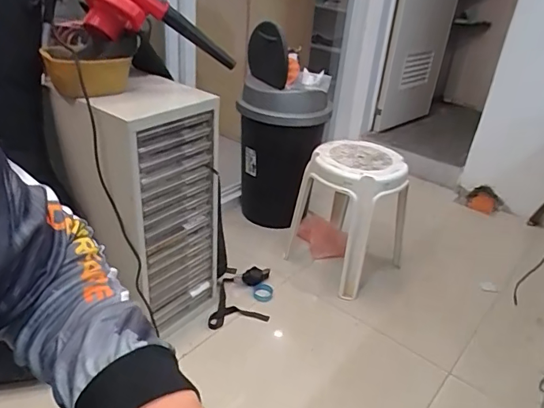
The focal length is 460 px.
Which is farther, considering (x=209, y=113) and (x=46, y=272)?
(x=209, y=113)

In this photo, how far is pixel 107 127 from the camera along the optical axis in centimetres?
105.7

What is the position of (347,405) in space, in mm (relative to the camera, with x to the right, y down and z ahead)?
(220, 585, 1342)

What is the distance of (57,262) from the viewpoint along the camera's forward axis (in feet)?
1.24

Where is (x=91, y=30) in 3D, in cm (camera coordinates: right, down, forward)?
(-43.7, -42.0, 112.1)

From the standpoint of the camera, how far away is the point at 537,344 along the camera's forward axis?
4.850ft

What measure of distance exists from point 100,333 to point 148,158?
86.3 cm

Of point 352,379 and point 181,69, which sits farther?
point 181,69

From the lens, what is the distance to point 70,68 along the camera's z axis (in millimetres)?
1065

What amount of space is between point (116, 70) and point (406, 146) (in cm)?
184.8

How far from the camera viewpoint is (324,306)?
1.60m

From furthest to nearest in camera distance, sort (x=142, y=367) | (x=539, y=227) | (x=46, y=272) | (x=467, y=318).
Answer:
(x=539, y=227)
(x=467, y=318)
(x=46, y=272)
(x=142, y=367)

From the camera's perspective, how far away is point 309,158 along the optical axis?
1673 millimetres

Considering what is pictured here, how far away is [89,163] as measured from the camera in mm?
1155

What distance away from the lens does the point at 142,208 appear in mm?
1138

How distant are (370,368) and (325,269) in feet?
1.48

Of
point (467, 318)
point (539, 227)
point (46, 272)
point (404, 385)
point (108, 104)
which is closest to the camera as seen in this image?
point (46, 272)

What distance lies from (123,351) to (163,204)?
0.94 m

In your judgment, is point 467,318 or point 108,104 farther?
point 467,318

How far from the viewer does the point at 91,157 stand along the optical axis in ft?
3.74

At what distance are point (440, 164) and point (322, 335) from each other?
1.34 meters

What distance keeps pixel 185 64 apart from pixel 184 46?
0.214ft

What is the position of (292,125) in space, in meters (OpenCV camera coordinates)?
(0.076, -0.289, 1.708)
